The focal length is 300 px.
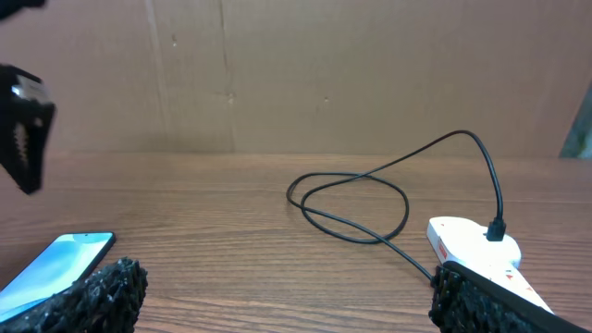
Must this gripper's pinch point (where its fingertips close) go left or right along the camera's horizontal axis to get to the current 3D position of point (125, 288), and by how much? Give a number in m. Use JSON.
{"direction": "left", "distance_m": 0.047}

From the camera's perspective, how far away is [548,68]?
53.3 centimetres

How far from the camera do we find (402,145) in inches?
24.20

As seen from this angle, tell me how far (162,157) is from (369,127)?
0.44 m

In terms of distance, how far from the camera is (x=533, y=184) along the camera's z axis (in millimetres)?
497

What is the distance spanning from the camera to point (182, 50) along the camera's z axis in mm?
569

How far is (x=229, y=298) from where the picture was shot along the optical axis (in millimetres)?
305

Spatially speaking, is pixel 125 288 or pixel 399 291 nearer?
pixel 125 288

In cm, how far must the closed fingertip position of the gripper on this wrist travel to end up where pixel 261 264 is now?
26.7

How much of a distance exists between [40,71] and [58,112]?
0.279 ft

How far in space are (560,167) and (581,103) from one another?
12.7 centimetres

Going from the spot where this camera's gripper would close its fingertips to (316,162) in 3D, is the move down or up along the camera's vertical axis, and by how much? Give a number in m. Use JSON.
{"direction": "up", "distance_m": 0.041}

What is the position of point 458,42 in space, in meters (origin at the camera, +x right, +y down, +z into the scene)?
(0.292, -0.218, 0.527)

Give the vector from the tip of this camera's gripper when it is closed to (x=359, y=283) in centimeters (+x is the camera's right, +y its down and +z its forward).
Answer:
(7.1, 9.1, 22.4)

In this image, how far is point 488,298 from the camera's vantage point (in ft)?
0.23

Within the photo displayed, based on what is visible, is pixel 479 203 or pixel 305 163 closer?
pixel 479 203

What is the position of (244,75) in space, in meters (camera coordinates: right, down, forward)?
(-0.094, -0.174, 0.580)

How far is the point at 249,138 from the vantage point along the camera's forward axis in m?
0.63

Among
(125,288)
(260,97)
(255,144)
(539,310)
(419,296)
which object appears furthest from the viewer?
(255,144)

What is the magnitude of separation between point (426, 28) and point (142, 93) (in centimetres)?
55.7

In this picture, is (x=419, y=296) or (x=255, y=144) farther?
(x=255, y=144)

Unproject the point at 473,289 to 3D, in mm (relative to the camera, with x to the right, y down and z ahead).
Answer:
(47, 32, 77)

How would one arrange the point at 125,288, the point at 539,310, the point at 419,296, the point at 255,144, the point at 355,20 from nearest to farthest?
the point at 539,310 → the point at 125,288 → the point at 419,296 → the point at 355,20 → the point at 255,144

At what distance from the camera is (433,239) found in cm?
35.6

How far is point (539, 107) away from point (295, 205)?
50.6 cm

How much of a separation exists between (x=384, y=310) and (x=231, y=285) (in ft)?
0.52

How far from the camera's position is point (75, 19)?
0.56 m
